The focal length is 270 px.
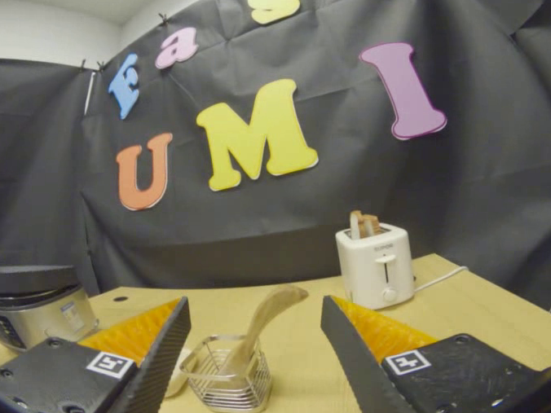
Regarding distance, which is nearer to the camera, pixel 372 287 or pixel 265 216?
pixel 372 287

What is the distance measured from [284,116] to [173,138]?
44.0cm

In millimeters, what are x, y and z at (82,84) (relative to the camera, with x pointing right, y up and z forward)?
(-1168, 867, 1168)

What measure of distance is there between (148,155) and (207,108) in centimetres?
32.5

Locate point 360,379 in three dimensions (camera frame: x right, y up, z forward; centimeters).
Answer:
(3.6, -7.8, 8.2)

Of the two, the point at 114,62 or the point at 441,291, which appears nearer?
the point at 441,291

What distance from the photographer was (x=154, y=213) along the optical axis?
915 mm

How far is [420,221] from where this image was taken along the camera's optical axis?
63.2cm

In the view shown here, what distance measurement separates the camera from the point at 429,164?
60.2 cm

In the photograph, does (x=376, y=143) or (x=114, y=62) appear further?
(x=114, y=62)

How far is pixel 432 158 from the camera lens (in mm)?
598

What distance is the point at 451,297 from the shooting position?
40.8cm

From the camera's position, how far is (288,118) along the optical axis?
0.72 metres

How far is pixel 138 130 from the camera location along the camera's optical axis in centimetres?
99.5

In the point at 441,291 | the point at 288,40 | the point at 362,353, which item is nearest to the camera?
the point at 362,353

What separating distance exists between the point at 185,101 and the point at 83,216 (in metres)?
0.83

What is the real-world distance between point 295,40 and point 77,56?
7.007 feet

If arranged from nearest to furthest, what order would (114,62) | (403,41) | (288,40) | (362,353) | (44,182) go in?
1. (362,353)
2. (403,41)
3. (288,40)
4. (44,182)
5. (114,62)

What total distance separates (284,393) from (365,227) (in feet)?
1.33

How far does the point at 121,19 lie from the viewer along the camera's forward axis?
73.23 inches

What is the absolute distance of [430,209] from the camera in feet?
2.03

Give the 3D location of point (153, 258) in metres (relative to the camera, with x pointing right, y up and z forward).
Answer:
(-0.451, -0.223, 0.914)

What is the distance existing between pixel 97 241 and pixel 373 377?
4.284 ft
